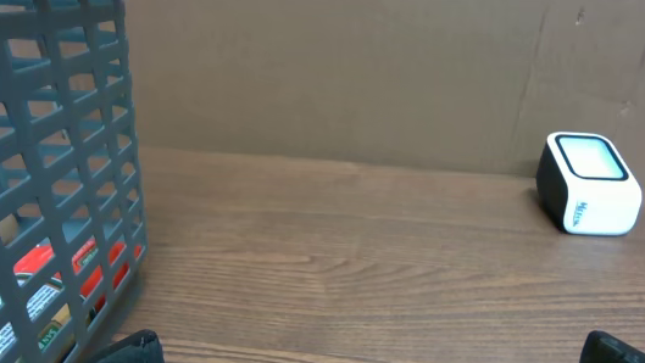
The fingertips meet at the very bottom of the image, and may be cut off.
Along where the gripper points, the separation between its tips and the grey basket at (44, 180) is 4.3 in.
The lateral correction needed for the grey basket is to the left.
